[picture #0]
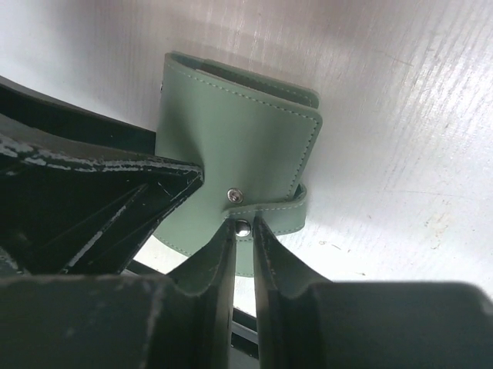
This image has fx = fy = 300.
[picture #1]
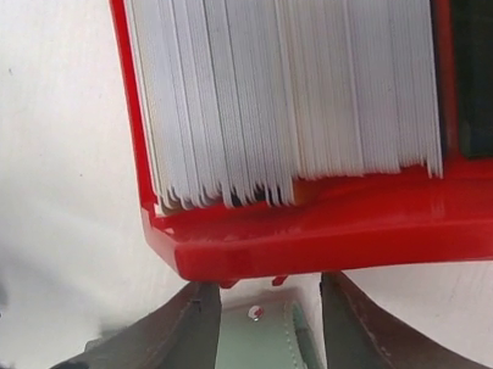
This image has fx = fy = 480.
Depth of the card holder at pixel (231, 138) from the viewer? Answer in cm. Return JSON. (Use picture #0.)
{"estimate_cm": 13.7}
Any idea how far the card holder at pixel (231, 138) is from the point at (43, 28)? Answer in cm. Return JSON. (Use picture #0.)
{"estimate_cm": 12.9}
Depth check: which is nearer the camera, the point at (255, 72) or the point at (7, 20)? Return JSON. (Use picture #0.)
{"estimate": "point at (255, 72)"}
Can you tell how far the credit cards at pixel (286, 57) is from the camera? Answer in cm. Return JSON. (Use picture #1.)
{"estimate_cm": 13.7}
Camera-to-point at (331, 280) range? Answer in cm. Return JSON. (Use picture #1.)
{"estimate_cm": 12.8}
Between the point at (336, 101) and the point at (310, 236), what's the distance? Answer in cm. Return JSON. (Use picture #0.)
{"estimate_cm": 7.4}
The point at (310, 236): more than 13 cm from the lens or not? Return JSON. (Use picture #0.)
{"estimate": true}
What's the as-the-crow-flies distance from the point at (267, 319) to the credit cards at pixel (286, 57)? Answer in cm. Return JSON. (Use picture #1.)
{"estimate_cm": 11.4}
